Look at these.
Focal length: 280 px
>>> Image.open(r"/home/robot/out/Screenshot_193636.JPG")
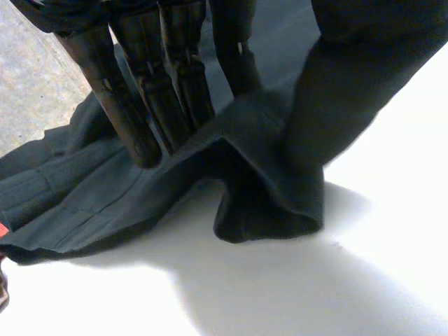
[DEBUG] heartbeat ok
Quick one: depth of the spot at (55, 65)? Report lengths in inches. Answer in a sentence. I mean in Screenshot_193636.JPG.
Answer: The z-distance from the camera to the spot at (55, 65) is 21.0 inches.
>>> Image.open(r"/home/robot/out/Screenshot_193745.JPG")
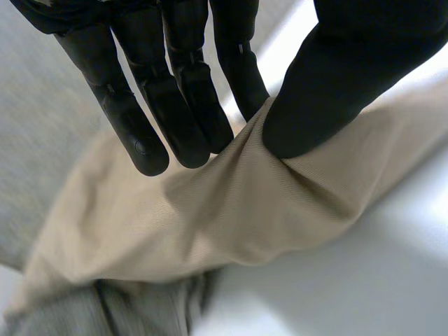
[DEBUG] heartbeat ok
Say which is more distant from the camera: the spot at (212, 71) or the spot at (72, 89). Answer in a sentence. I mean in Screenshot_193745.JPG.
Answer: Of the spot at (212, 71) and the spot at (72, 89), the more remote from the camera is the spot at (212, 71).
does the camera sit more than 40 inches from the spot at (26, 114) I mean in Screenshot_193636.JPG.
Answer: No.
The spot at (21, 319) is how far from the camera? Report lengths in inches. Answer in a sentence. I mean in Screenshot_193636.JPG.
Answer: Measured from the camera, the spot at (21, 319) is 5.9 inches away.
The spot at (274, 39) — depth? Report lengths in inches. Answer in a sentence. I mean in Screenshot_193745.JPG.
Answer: Relative to the camera, the spot at (274, 39) sits at a depth of 22.7 inches.
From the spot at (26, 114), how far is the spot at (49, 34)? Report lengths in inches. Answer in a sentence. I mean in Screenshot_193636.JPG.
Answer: The 3D distance between the spot at (26, 114) and the spot at (49, 34) comes to 6.2 inches.
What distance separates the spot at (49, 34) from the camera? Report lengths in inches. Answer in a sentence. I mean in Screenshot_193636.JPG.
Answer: From where the picture was taken, the spot at (49, 34) is about 20.4 inches away.
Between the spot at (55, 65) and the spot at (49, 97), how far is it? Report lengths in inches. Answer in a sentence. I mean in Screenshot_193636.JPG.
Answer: The spot at (49, 97) and the spot at (55, 65) are 2.6 inches apart.
